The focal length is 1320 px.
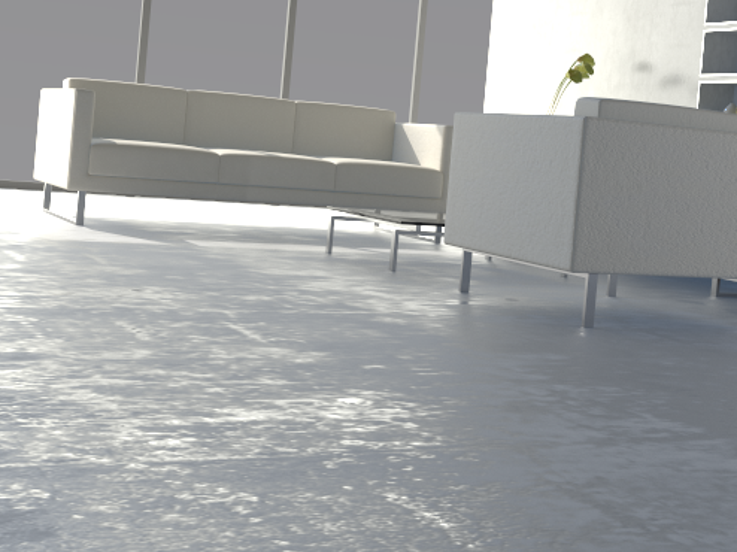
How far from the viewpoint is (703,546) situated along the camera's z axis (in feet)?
5.39

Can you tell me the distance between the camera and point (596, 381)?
282 cm

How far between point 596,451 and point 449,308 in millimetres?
1810

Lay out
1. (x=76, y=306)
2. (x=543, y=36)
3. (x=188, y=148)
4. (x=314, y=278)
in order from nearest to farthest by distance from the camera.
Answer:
(x=76, y=306)
(x=314, y=278)
(x=188, y=148)
(x=543, y=36)

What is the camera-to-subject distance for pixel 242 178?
617cm

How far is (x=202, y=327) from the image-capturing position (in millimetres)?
3192

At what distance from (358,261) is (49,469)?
3.44 m

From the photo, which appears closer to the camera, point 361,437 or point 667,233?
point 361,437

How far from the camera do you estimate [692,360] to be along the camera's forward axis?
10.6 feet

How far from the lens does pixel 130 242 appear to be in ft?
17.4

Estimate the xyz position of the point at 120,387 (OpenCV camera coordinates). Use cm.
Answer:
(-43, 19, 241)

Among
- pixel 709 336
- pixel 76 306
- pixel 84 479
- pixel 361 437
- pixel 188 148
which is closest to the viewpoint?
pixel 84 479

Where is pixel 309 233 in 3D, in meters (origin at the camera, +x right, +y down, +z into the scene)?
(-0.28, -0.21, 6.57)

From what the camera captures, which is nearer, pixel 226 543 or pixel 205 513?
pixel 226 543

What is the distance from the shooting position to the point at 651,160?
3.72 meters

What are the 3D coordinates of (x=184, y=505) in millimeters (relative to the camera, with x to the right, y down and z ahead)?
(-223, 280, 1697)

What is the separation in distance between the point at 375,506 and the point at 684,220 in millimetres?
2287

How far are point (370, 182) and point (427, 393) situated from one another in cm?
393

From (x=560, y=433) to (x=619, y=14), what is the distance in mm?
5108

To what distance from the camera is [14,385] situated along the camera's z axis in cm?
236

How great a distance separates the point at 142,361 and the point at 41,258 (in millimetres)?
1880

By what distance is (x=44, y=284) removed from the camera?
3789 mm

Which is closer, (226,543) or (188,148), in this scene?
(226,543)
